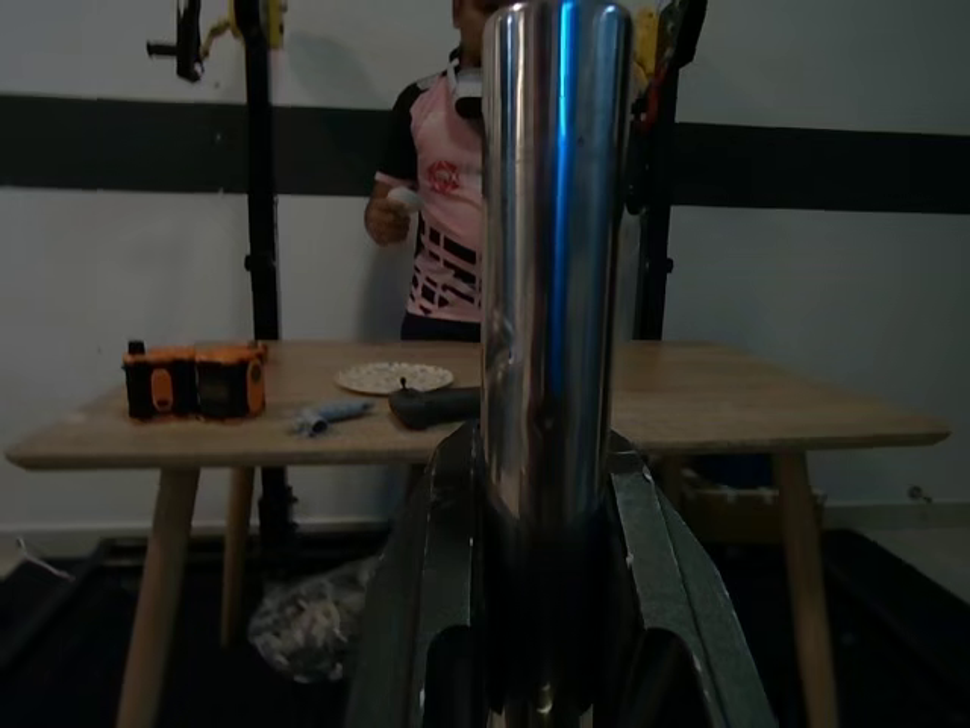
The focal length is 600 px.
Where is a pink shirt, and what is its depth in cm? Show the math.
Location: (432, 155)
Opposite edges: (428, 79), (428, 316)
Size in the image = 316 − 79 = 237 px
True size ≈ 44.3 cm
Depth = focal length × true size / size in the image = 600 × 44.3 / 237 = 112.2 cm
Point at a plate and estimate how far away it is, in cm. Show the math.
Location: (379, 378)
Opposite edges: (335, 379), (452, 379)
Size in the image = 452 − 335 = 117 px
True size ≈ 16.4 cm
Depth = focal length × true size / size in the image = 600 × 16.4 / 117 = 84.1 cm
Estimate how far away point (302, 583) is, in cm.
122.7
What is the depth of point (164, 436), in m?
0.64
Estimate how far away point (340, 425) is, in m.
0.67
